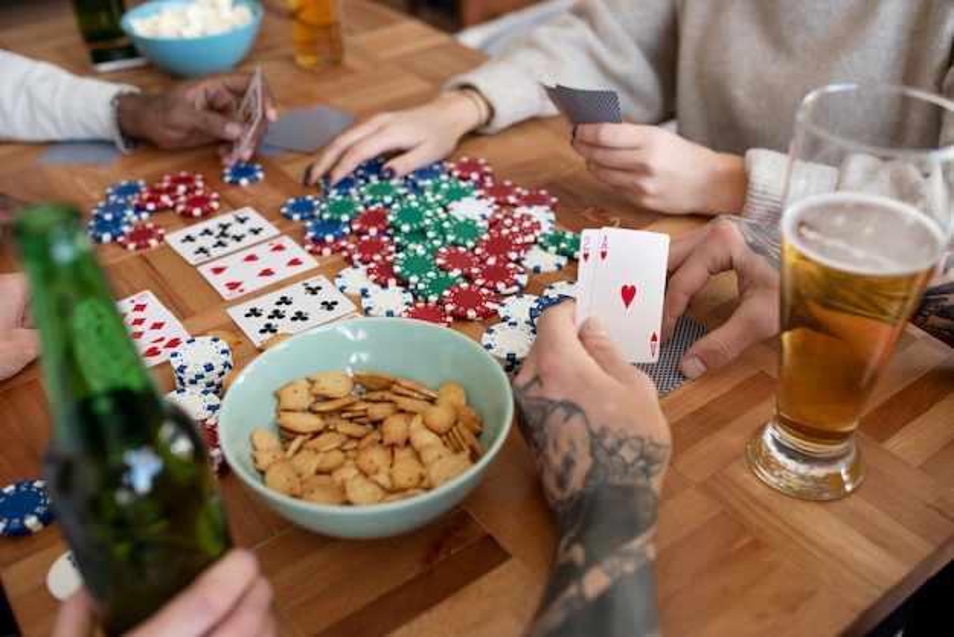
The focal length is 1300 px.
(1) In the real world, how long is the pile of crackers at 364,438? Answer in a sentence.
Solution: Along its longest axis, the pile of crackers at 364,438 measures 13.2 cm.
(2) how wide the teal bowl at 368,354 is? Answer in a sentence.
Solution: The width of the teal bowl at 368,354 is 17.4 cm.
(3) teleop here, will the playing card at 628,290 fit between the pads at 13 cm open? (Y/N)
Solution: Y
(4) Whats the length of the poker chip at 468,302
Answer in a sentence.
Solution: The maximum extent of the poker chip at 468,302 is roughly 3.9 cm.
